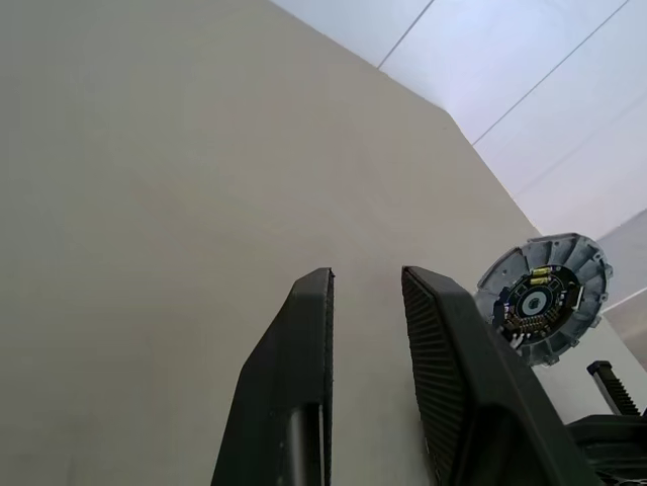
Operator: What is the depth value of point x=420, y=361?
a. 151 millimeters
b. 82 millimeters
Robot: b. 82 millimeters
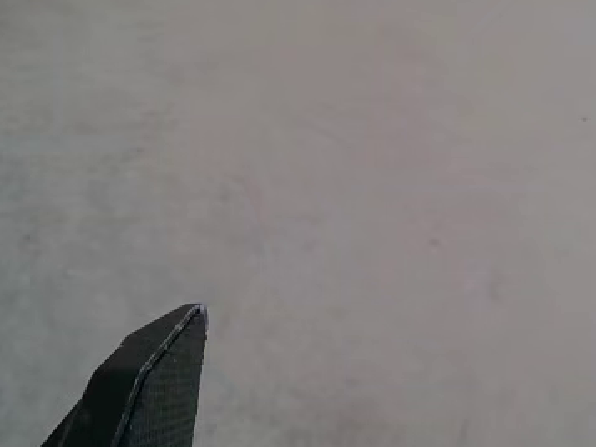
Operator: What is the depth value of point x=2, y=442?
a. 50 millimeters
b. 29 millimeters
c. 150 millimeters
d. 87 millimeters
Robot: c. 150 millimeters
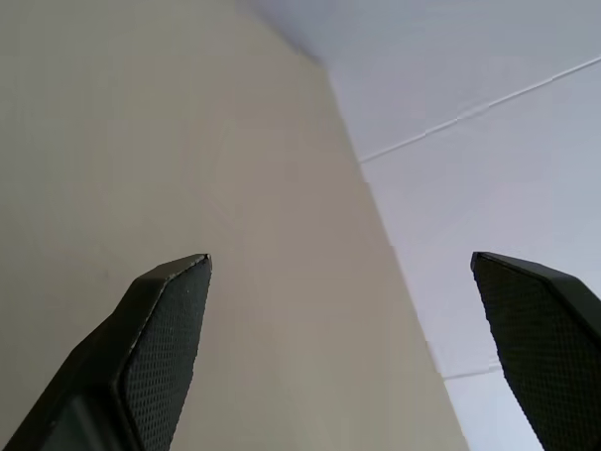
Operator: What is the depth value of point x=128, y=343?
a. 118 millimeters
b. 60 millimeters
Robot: b. 60 millimeters
